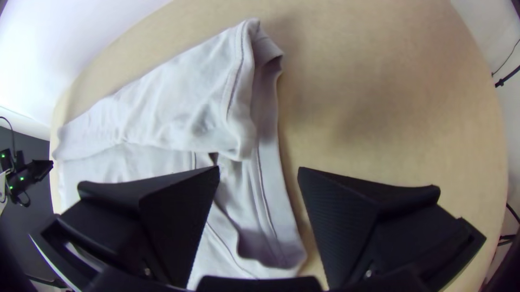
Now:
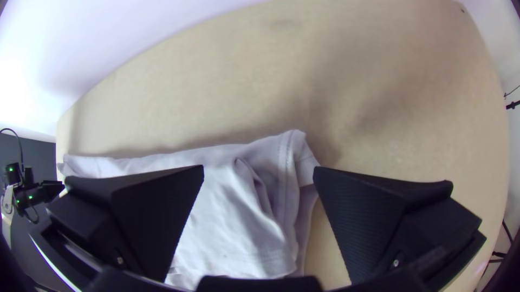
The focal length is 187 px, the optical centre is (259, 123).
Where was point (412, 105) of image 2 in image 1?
[360, 13]
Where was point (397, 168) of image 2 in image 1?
[357, 53]
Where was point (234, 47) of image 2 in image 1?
out of view
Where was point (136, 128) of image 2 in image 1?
[132, 68]
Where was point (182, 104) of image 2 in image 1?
[174, 38]
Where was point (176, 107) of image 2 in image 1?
[170, 41]
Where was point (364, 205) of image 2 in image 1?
on the gripper
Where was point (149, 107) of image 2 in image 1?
[146, 49]
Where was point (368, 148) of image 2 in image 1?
[324, 39]
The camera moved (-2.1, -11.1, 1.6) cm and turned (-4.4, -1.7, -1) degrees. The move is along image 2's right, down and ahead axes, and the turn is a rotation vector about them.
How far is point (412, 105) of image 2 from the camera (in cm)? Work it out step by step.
Same point in image 1: (360, 13)
Lens distortion: too large to triangulate
Depth ~ 12.3 cm
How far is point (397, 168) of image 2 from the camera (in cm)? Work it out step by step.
Same point in image 1: (357, 53)
Lens distortion: too large to triangulate
Depth ~ 12.1 cm
